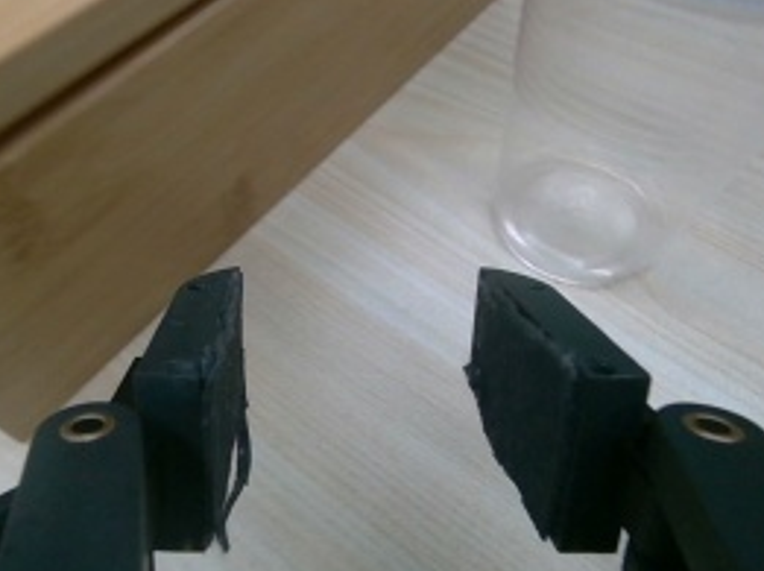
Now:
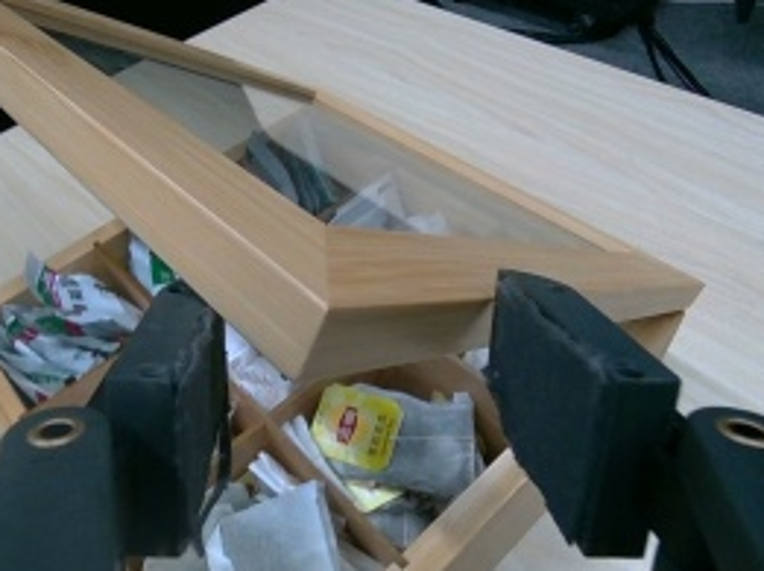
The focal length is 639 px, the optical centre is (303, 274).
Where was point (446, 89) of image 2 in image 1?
out of view
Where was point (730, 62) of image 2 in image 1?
out of view
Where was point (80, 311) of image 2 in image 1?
out of view
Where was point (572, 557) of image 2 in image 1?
[423, 133]
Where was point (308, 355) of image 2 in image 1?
moved
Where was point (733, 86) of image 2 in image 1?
out of view
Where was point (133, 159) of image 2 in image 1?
out of view
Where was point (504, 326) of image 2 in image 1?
on the gripper
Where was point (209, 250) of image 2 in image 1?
moved
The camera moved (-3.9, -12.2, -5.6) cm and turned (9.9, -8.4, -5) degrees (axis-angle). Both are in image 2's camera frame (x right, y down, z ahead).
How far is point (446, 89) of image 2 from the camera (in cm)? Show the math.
Same point in image 1: out of view, so can't triangulate
Depth by eye ~ 50.7 cm
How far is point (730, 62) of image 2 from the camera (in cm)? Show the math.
Same point in image 1: out of view, so can't triangulate
Depth by eye ~ 155.1 cm
